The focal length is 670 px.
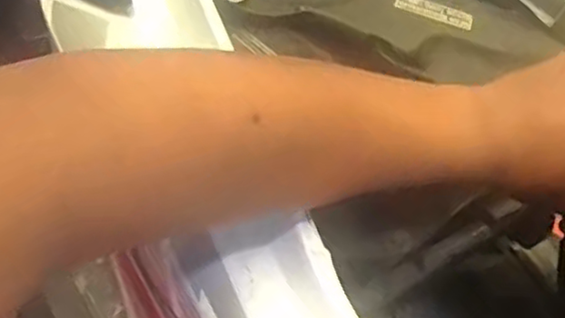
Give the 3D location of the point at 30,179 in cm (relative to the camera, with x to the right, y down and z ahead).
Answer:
(-6.9, 0.5, 19.3)

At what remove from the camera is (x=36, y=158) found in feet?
0.64

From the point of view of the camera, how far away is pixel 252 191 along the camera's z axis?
253 mm

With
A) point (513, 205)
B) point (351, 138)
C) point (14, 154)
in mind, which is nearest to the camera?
point (14, 154)

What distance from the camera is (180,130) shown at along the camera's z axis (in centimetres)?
21.9

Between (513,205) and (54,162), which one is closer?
(54,162)

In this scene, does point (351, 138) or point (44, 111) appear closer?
point (44, 111)

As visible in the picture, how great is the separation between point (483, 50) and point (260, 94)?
0.25 meters

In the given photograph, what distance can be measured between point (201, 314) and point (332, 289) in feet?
0.19

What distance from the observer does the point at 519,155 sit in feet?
1.14

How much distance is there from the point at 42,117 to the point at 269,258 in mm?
140

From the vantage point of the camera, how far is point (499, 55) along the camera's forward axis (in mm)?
437

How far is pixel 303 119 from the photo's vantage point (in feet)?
0.83

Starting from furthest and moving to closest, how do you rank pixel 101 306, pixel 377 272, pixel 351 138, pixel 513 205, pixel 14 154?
pixel 101 306 > pixel 513 205 > pixel 377 272 > pixel 351 138 > pixel 14 154

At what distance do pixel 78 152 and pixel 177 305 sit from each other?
136mm

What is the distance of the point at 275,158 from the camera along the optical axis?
0.804 feet

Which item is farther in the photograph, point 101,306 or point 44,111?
point 101,306

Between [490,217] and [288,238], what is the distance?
0.20 metres

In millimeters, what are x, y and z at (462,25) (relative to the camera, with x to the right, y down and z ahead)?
(123, -90, 446)

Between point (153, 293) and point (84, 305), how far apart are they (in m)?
0.44

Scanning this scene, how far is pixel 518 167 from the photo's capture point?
1.146 feet

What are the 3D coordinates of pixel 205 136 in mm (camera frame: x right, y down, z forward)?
(-25, -8, 225)

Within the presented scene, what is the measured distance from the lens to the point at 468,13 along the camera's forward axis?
45.6cm
